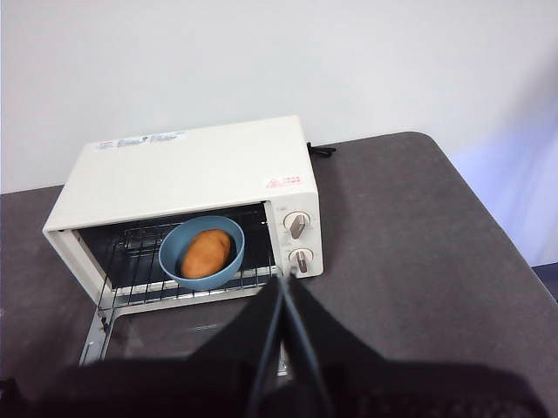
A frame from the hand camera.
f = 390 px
* **depth reading for the potato @ 207,252:** 0.547 metres
* **distance from camera to the spot at 520,239:** 1.312 metres
* **viewer distance to the spot at 370,51:** 0.815 metres
* **deeper object, the spot at 277,284 vs the spot at 90,158:** The spot at 90,158
* **the spot at 169,259 depth (from camera):** 0.579 metres
